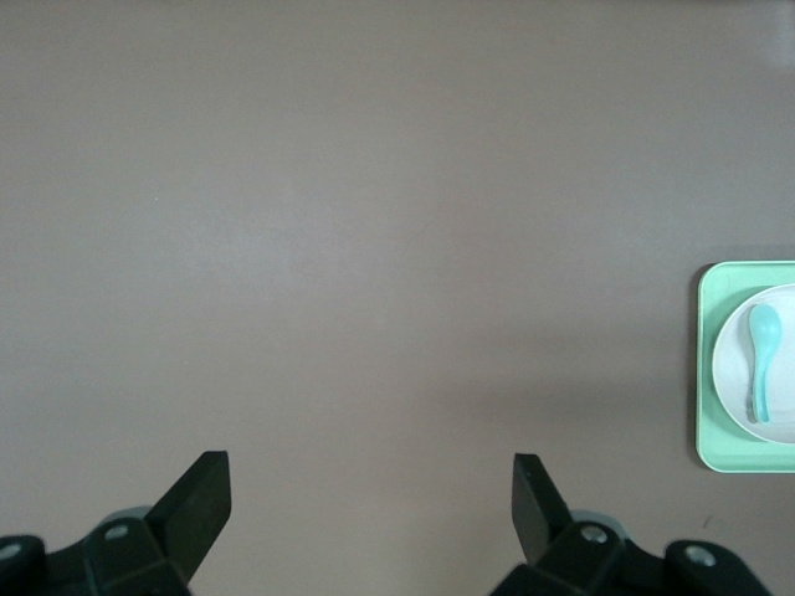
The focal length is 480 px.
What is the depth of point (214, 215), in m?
0.61
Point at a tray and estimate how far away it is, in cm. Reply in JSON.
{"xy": [727, 447], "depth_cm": 60.3}
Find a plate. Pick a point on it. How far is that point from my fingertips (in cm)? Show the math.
Where the fingertips would meet: at (371, 485), depth ≈ 16.4 cm
Plate: at (733, 356), depth ≈ 59.7 cm
Forward = object depth - fingertip depth = 59.7 - 16.4 = 43.3 cm
Right of the fingertips ≈ 42.6 cm
Down from the fingertips ≈ 0.5 cm
Total distance = sqrt(forward^2 + right^2 + down^2) = sqrt(43.3^2 + 42.6^2 + 0.5^2) = 60.7 cm
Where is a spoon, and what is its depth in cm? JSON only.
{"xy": [763, 319], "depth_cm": 59.1}
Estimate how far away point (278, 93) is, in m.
0.60
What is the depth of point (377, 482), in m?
0.62
